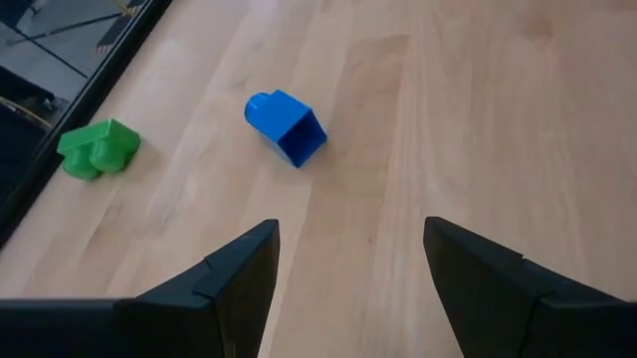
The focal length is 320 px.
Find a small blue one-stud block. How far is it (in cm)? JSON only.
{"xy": [280, 115], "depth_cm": 21.0}
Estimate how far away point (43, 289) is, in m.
0.254
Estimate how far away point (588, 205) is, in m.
0.150
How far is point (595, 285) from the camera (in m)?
0.135
